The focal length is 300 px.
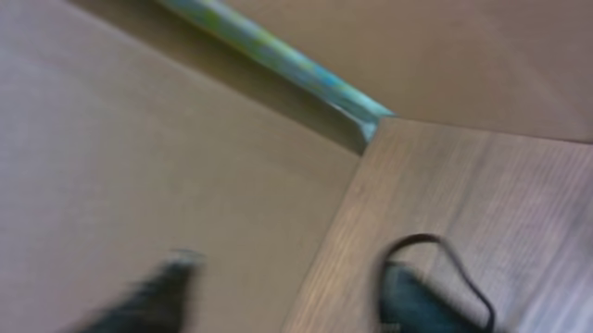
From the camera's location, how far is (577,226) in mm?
227

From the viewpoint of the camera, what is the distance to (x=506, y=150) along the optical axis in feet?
0.937

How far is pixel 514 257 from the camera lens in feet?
0.829

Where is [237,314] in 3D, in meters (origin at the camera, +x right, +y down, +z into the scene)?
(-0.080, 0.210, 0.421)

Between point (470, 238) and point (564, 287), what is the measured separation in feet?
0.247

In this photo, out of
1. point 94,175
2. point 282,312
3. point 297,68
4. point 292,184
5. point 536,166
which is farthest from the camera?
point 282,312

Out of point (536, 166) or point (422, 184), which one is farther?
point (422, 184)

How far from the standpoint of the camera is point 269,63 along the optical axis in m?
0.381

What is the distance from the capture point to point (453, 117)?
31.9 centimetres

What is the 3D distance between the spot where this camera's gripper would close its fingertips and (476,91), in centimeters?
22.7

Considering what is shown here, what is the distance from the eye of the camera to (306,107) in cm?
41.0

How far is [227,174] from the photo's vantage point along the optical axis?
14.71 inches

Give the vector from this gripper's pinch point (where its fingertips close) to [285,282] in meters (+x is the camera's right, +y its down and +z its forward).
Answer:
(-0.012, 0.140, 0.352)

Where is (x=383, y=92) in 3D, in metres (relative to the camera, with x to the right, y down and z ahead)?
(0.100, -0.082, 0.340)

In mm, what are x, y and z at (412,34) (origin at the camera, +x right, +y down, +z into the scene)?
(80, -88, 202)

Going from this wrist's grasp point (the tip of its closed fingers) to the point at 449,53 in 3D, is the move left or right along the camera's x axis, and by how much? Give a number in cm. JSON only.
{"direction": "right", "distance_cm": 10.6}

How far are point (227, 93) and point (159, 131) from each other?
0.087m

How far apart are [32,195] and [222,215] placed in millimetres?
192

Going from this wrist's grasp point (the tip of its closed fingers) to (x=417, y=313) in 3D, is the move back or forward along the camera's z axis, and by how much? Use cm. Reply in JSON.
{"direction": "back", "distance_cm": 2.1}

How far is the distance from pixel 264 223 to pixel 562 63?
33.8 centimetres

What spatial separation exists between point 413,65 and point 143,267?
0.358 meters

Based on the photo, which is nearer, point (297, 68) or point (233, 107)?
point (233, 107)

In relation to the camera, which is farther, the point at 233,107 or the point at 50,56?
the point at 233,107

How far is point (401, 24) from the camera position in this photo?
19.5cm

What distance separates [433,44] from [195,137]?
259mm

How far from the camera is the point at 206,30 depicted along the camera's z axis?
1.168ft

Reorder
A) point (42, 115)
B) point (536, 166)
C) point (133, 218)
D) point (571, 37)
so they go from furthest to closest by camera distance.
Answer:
1. point (133, 218)
2. point (42, 115)
3. point (536, 166)
4. point (571, 37)
